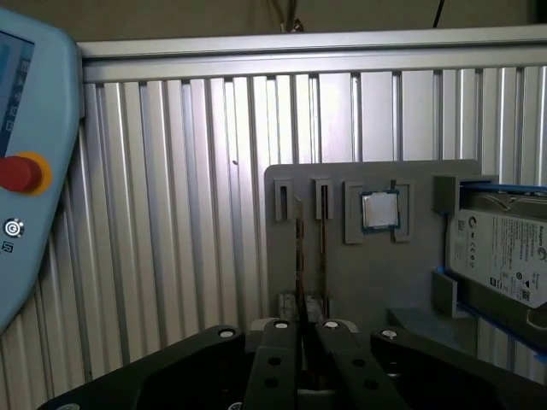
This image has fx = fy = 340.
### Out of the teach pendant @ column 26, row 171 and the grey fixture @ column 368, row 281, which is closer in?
teach pendant

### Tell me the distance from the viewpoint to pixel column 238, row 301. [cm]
33.4

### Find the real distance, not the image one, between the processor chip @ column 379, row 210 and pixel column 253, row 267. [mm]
131

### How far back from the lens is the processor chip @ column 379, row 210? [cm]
30.9

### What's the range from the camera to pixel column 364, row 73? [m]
0.315

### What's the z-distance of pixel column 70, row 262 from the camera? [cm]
32.6

